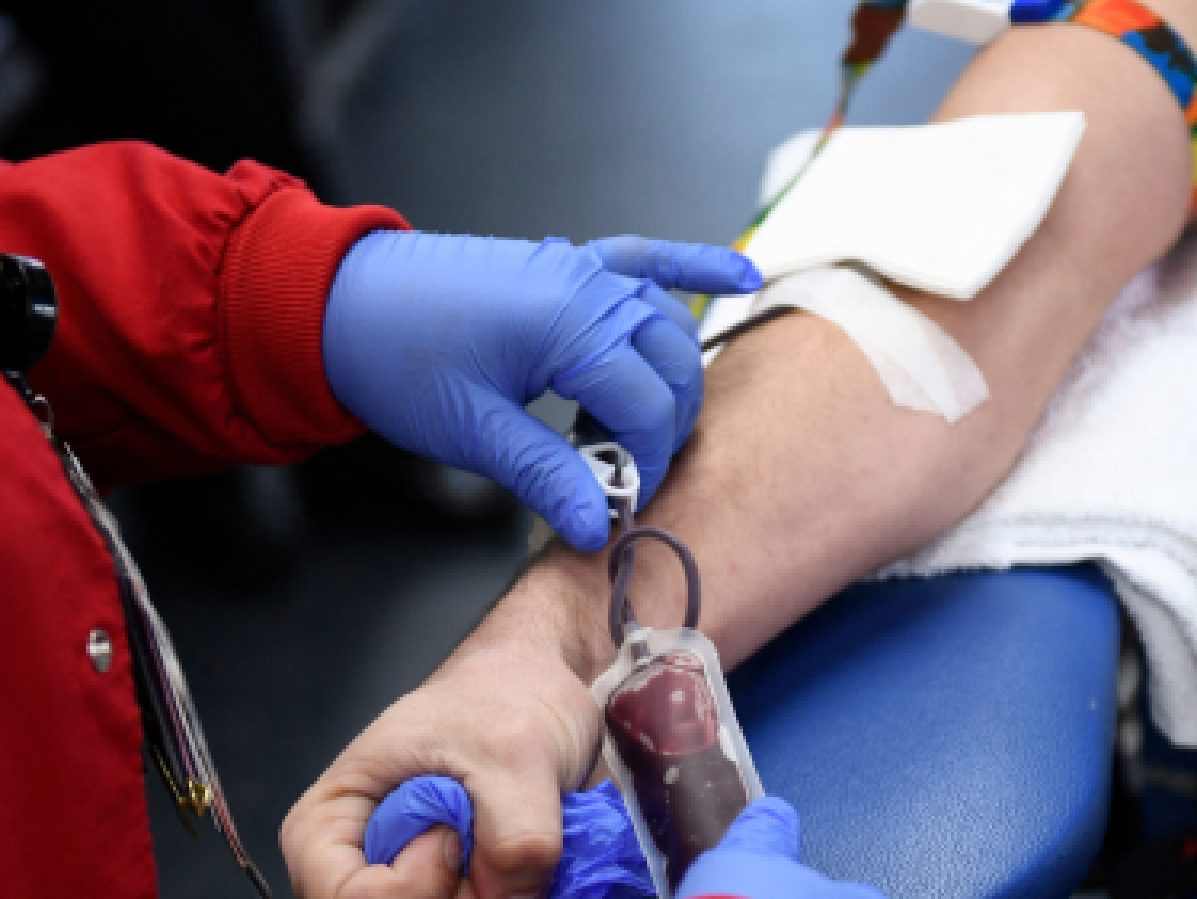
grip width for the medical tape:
0.03 meters
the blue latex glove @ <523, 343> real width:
0.10 meters
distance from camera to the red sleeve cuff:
0.58 meters
